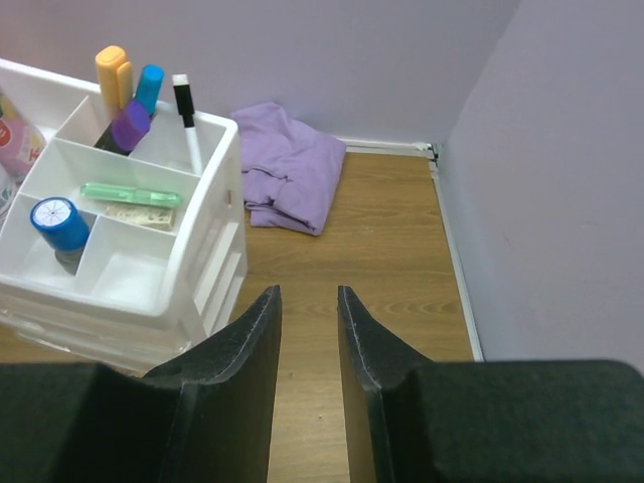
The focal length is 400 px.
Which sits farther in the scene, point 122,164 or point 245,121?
point 245,121

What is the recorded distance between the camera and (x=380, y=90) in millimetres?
641

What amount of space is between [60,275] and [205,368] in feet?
0.96

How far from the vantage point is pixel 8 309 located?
0.33m

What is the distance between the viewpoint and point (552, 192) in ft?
1.53

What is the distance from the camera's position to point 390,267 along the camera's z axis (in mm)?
588

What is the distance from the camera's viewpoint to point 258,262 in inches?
22.17

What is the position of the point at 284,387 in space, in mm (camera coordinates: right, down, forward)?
(-49, 175, 479)

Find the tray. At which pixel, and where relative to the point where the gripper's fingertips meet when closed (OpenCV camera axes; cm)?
(219, 185), offset (-8.3, -6.9, 18.7)

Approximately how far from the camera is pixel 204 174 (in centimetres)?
30.2

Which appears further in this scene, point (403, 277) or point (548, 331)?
point (403, 277)

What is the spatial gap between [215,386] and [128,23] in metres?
0.63

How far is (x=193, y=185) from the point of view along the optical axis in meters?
0.31

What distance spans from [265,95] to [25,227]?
433 millimetres

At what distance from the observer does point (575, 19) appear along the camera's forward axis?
0.43 metres

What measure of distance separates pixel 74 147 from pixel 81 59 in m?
0.37

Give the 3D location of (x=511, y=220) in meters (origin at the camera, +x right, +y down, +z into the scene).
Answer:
(0.258, -0.031, 0.543)

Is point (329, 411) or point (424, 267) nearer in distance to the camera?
point (329, 411)
